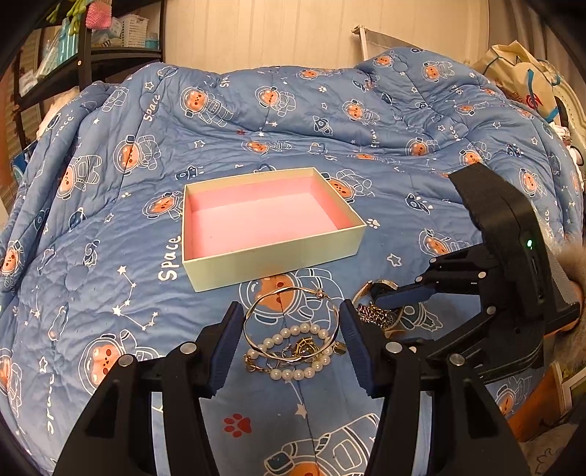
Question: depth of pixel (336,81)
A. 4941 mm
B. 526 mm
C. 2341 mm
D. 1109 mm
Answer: B.

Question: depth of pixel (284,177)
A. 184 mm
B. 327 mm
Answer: B.

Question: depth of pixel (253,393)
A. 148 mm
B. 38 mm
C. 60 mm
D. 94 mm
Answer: A.

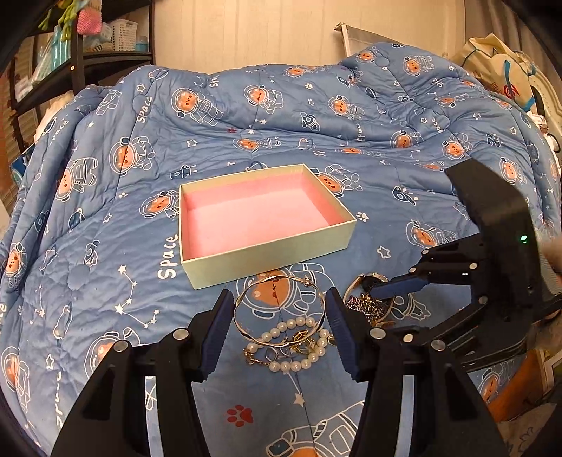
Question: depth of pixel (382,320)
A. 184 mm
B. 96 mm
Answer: A.

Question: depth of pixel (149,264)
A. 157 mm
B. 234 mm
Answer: B.

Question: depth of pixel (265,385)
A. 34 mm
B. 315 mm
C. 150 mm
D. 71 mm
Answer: C.

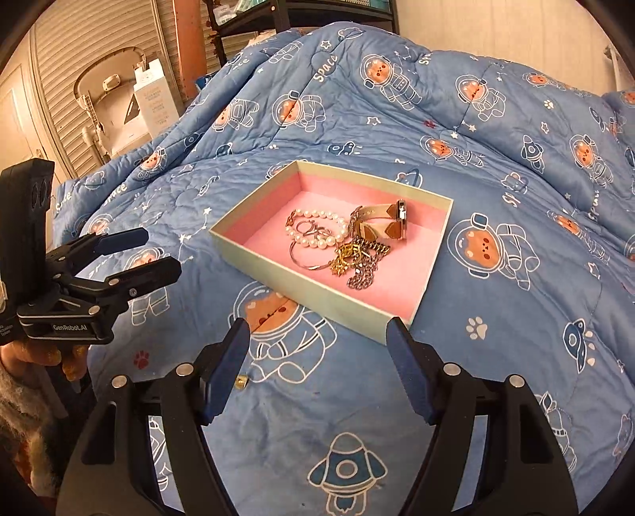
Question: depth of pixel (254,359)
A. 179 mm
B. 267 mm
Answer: A.

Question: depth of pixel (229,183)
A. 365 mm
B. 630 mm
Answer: A.

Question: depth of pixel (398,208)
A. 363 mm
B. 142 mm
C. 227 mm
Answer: C.

